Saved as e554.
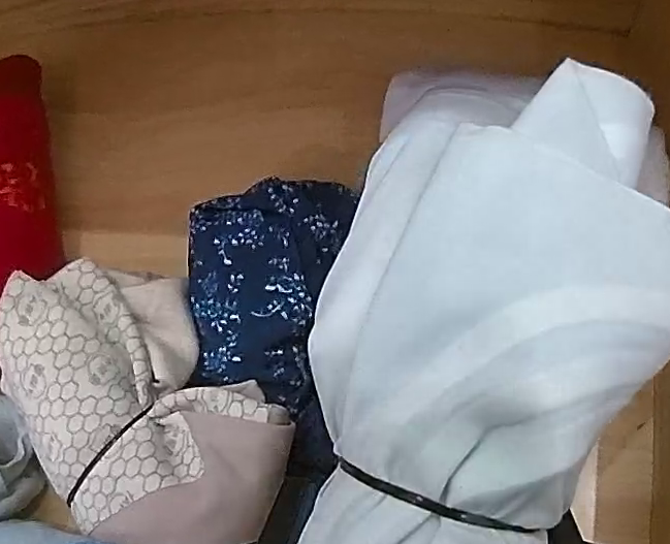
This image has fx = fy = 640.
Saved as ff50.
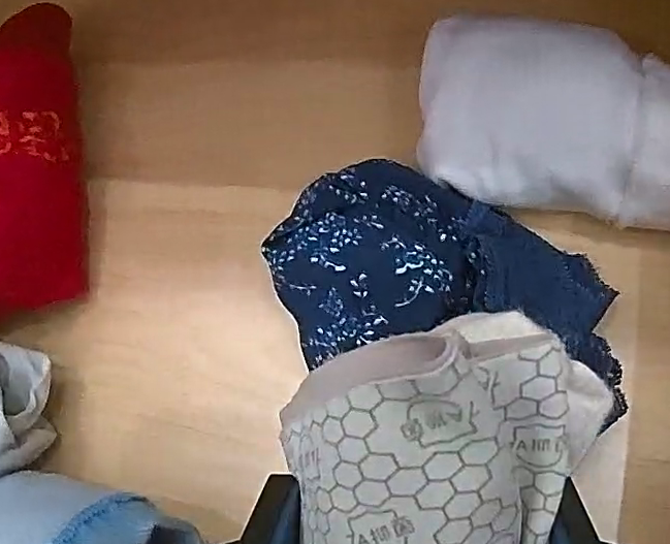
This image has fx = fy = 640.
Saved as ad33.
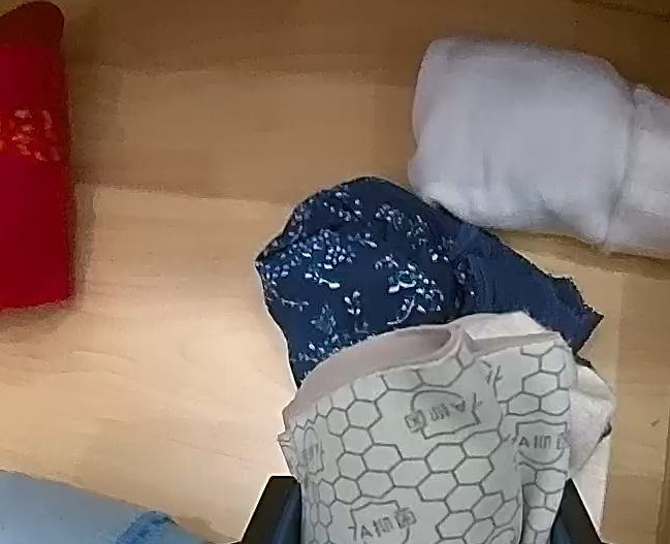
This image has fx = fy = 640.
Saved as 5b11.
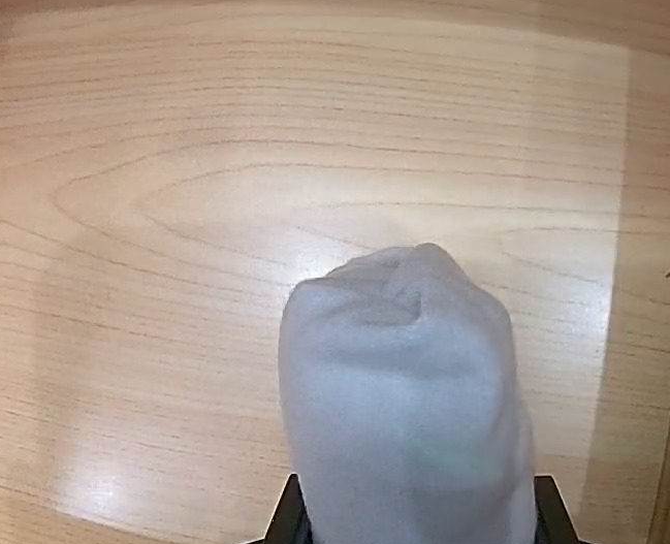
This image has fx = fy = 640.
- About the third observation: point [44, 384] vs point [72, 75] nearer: Point [44, 384].
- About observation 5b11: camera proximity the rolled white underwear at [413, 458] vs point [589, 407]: The rolled white underwear at [413, 458].
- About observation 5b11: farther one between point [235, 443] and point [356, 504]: Point [235, 443].
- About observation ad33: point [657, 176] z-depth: 16.1 cm.
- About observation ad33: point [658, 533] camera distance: 16.3 cm.
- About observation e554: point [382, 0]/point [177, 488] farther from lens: Point [382, 0].
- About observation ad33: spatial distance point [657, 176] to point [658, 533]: 10.9 cm.
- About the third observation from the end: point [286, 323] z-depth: 19.9 cm.
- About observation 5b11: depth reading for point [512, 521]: 9.2 cm.
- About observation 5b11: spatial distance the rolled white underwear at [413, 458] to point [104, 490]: 10.9 cm.
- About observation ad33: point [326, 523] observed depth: 9.6 cm.
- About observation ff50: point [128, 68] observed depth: 25.0 cm.
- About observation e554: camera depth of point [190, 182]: 23.9 cm.
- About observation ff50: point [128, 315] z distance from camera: 21.1 cm.
